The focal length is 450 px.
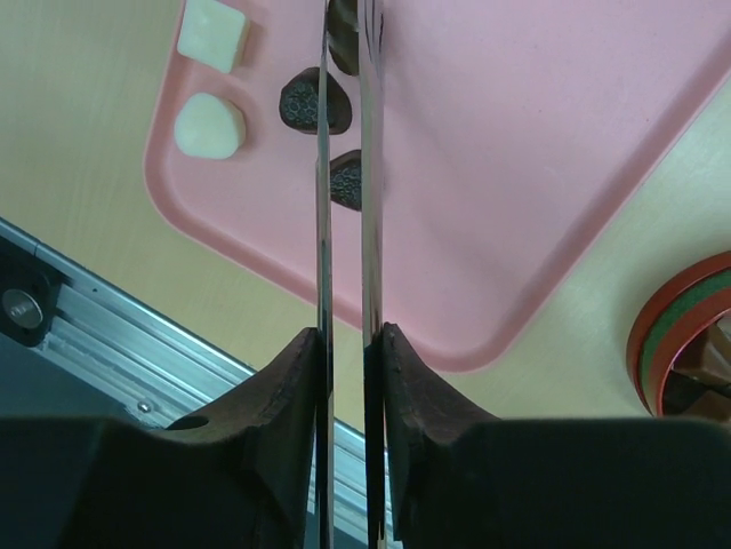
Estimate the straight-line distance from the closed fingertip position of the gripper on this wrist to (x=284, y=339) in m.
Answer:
0.14

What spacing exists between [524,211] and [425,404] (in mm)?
162

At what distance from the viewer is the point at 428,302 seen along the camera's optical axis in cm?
25.0

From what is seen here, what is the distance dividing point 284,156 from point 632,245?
0.18 m

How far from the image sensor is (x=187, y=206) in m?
0.25

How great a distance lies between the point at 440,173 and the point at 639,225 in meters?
0.10

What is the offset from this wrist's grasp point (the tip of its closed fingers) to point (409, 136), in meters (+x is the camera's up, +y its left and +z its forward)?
(0.087, -0.025, 0.067)

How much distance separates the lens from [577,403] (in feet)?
0.85

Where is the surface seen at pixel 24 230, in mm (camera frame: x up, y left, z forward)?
(30, 220, 286)

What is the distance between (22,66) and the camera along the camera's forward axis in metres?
0.24

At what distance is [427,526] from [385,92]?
0.628ft

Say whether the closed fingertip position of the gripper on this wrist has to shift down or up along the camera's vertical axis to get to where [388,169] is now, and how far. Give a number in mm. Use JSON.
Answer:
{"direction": "up", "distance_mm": 73}

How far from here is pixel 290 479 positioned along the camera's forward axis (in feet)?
0.29

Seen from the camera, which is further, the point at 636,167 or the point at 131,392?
the point at 131,392

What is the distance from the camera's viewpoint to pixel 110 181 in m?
0.26

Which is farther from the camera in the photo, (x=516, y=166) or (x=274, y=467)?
(x=516, y=166)

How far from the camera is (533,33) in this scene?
0.622 ft

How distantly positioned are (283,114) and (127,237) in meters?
0.14

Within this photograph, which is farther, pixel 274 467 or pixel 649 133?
pixel 649 133

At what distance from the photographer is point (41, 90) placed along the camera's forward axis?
24.6 centimetres

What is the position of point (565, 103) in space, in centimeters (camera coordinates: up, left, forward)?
(7.7, -8.8, 19.8)

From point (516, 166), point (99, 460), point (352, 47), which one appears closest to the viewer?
point (99, 460)

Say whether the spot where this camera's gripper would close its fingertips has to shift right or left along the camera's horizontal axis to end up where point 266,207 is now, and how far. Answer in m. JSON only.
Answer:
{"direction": "left", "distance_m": 0.050}

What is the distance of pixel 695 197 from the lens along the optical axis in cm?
20.5

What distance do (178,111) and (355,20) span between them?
10.5 cm

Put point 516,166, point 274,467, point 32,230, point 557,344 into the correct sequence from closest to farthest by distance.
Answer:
point 274,467, point 516,166, point 557,344, point 32,230

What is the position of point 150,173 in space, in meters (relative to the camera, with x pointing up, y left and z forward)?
(0.057, 0.118, 0.243)
